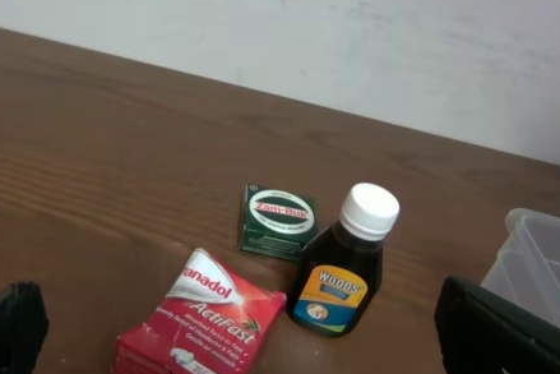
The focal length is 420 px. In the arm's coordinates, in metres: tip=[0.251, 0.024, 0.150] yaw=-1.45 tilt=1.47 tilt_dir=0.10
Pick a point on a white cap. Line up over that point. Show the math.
White cap: at (371, 211)
Where the gripper would land: below the picture
Error right in the picture ≈ 0.093 m
Error up in the picture ≈ 0.116 m
Picture right, in the arm's axes = (cos(yaw), sin(yaw)) = (cos(-1.45), sin(-1.45)) = (0.121, -0.993)
Picture up, in the arm's axes = (-sin(yaw), cos(yaw)) = (0.993, 0.121)
Move = error right * picture right + error up * picture up = 0.093 * (0.121, -0.993) + 0.116 * (0.993, 0.121) = (0.126, -0.078) m
Target = tip + move = (0.251, 0.024) + (0.126, -0.078) = (0.377, -0.054) m
Length of the move = sqrt(0.126^2 + (-0.078)^2) = 0.148 m
Lined up to begin with (within 0.02 m)? 0.148 >= 0.02, so no
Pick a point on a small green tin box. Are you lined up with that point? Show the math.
Small green tin box: at (276, 220)
Where the gripper would land: below the picture
Error right in the picture ≈ 0.069 m
Error up in the picture ≈ 0.195 m
Picture right, in the arm's axes = (cos(yaw), sin(yaw)) = (cos(-1.45), sin(-1.45)) = (0.121, -0.993)
Picture up, in the arm's axes = (-sin(yaw), cos(yaw)) = (0.993, 0.121)
Move = error right * picture right + error up * picture up = 0.069 * (0.121, -0.993) + 0.195 * (0.993, 0.121) = (0.202, -0.045) m
Target = tip + move = (0.251, 0.024) + (0.202, -0.045) = (0.453, -0.021) m
Length of the move = sqrt(0.202^2 + (-0.045)^2) = 0.207 m
Lined up (within 0.02 m)? 0.207 >= 0.02, so no
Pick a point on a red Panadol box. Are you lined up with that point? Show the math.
Red Panadol box: at (202, 322)
Where the gripper would land: below the picture
Error right in the picture ≈ 0.012 m
Error up in the picture ≈ 0.084 m
Picture right, in the arm's axes = (cos(yaw), sin(yaw)) = (cos(-1.45), sin(-1.45)) = (0.121, -0.993)
Picture up, in the arm's axes = (-sin(yaw), cos(yaw)) = (0.993, 0.121)
Move = error right * picture right + error up * picture up = 0.012 * (0.121, -0.993) + 0.084 * (0.993, 0.121) = (0.085, -0.002) m
Target = tip + move = (0.251, 0.024) + (0.085, -0.002) = (0.336, 0.022) m
Length of the move = sqrt(0.085^2 + (-0.002)^2) = 0.085 m
Lined up (within 0.02 m)? 0.085 >= 0.02, so no
